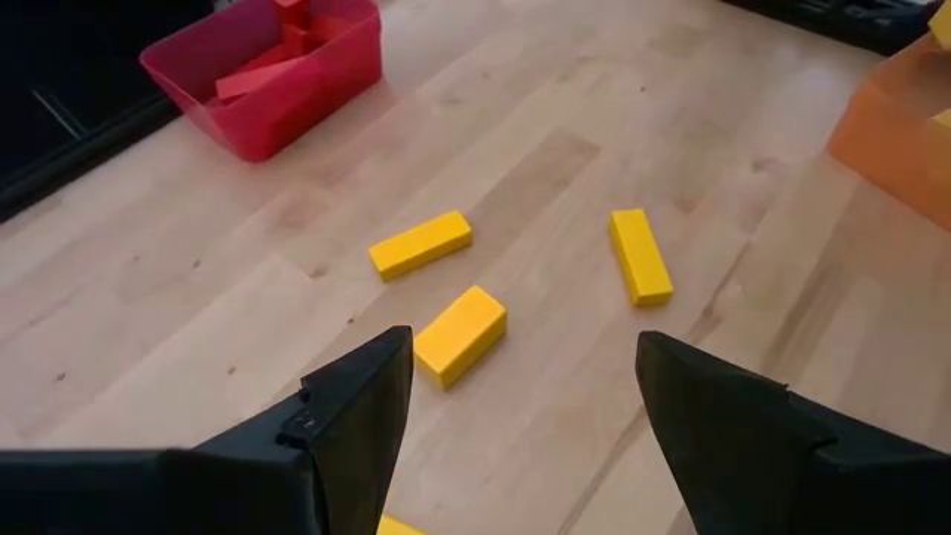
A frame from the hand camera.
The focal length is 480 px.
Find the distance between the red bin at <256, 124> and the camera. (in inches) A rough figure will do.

16in

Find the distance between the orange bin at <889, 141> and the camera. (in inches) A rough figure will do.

14in

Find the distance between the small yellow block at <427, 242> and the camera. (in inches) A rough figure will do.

14in

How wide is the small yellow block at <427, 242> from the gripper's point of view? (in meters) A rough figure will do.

0.03m

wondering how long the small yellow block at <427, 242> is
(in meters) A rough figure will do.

0.07m

